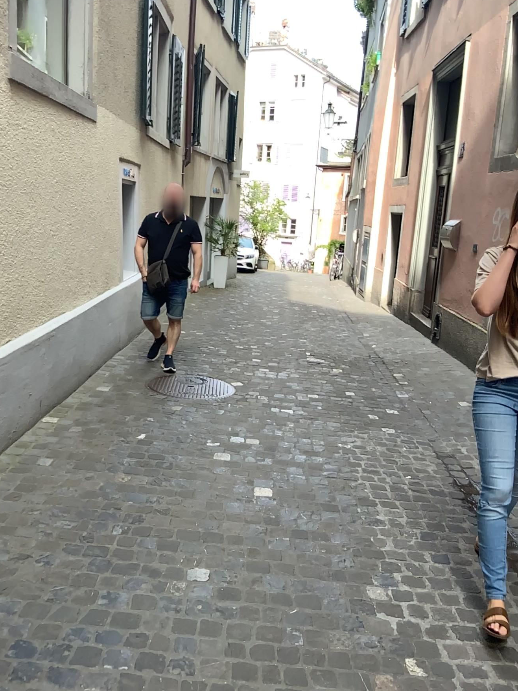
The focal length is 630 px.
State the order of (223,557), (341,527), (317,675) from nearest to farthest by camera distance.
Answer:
(317,675) → (223,557) → (341,527)

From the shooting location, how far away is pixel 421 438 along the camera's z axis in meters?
4.32

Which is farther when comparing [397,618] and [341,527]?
[341,527]

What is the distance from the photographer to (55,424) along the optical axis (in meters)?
3.86

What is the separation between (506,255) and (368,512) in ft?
4.85

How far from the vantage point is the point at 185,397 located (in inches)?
186

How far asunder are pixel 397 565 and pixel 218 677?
1028mm

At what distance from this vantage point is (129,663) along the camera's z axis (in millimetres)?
1964

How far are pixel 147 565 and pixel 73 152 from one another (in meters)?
3.08

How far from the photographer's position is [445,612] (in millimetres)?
2391

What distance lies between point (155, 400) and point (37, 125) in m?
2.00

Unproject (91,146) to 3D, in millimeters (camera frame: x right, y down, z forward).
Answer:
(-1322, -1565, 4923)

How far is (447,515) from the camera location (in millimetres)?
3183

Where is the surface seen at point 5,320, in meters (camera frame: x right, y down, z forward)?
(-1.35, -0.13, 3.36)

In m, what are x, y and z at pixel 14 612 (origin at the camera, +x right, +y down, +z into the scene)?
(-0.82, 0.89, 2.12)

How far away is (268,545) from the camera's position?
2743 mm

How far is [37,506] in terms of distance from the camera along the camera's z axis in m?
2.85

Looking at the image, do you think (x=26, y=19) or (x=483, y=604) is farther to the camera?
(x=26, y=19)

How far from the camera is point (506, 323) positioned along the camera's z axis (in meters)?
2.38

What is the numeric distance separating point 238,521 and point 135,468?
2.46 ft

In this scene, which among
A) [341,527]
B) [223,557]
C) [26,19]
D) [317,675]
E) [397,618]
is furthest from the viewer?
[26,19]

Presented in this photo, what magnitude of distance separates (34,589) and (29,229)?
6.96 feet
